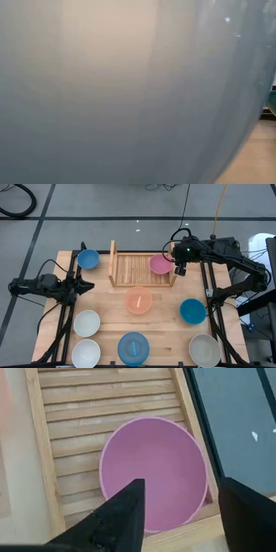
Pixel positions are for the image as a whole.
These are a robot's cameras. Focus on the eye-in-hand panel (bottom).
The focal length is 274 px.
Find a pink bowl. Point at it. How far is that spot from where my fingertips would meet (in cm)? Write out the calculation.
Where the fingertips would meet: pixel (181, 488), depth ≈ 10.9 cm
Pink bowl: pixel (153, 470), depth ≈ 41.1 cm
Forward = object depth − fingertip depth = 41.1 − 10.9 = 30.2 cm
Right of the fingertips ≈ -1.2 cm
Down from the fingertips ≈ 2.5 cm
Distance = √(forward² + right² + down²) = √(30.2² + (-1.2)² + 2.5²) = 30.3 cm
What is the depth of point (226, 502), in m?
0.096
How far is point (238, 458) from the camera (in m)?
1.513
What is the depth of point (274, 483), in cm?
155.1
